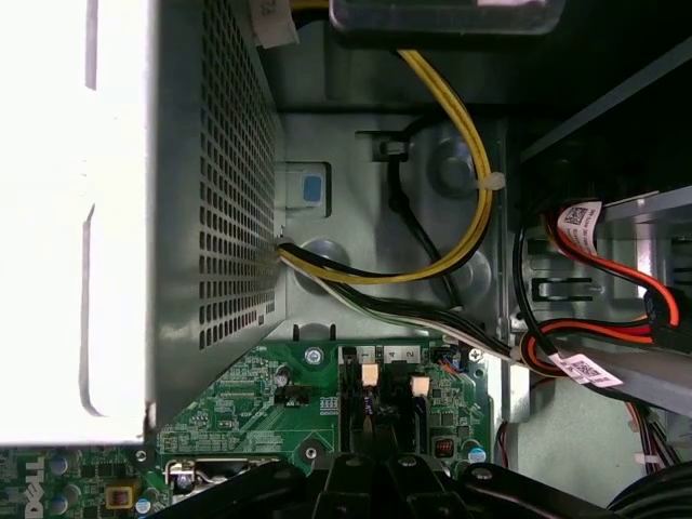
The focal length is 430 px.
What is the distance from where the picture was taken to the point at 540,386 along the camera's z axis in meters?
0.211

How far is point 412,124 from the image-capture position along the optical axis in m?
0.205

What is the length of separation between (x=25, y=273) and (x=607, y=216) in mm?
151

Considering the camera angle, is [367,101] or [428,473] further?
[367,101]

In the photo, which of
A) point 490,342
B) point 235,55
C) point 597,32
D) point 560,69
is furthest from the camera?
point 490,342

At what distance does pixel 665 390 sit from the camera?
105mm

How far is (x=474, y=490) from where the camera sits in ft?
0.313

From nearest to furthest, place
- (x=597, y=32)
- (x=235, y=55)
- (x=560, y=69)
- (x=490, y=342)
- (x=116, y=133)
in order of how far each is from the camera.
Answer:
1. (x=116, y=133)
2. (x=235, y=55)
3. (x=597, y=32)
4. (x=560, y=69)
5. (x=490, y=342)

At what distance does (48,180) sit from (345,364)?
6.05 inches

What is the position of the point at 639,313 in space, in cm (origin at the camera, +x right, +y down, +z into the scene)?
(14.2, 2.3, 20.4)

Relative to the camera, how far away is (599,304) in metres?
0.203

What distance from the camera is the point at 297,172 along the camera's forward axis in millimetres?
205

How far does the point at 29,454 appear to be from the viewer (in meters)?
0.186

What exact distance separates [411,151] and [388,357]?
0.322 ft

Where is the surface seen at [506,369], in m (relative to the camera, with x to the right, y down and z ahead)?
(0.076, 0.049, 0.201)

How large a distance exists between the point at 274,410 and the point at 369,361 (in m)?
0.048

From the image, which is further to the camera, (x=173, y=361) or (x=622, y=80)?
(x=622, y=80)

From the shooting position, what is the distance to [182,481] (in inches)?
7.30

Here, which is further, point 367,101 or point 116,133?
point 367,101

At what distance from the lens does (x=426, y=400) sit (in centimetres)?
17.7

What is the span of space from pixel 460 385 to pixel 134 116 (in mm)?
178

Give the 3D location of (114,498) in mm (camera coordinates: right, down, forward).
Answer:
(-100, 101, 183)
